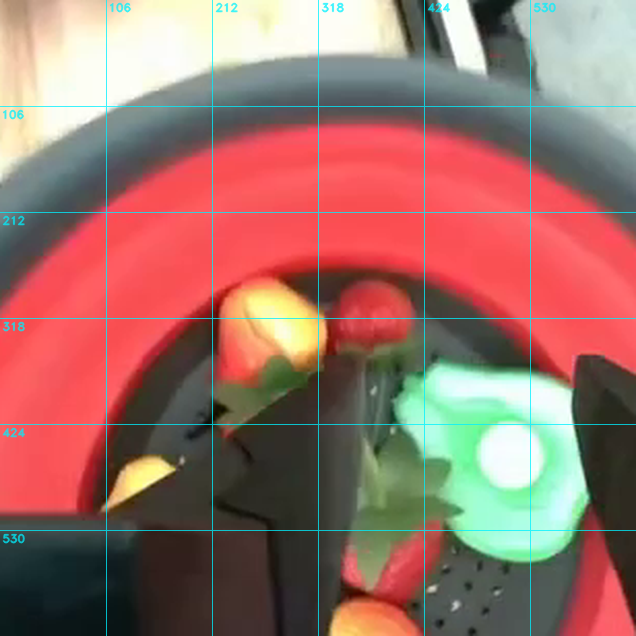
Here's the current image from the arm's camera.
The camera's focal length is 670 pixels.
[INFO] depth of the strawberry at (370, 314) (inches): 7.5
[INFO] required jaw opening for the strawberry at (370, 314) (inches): 0.9
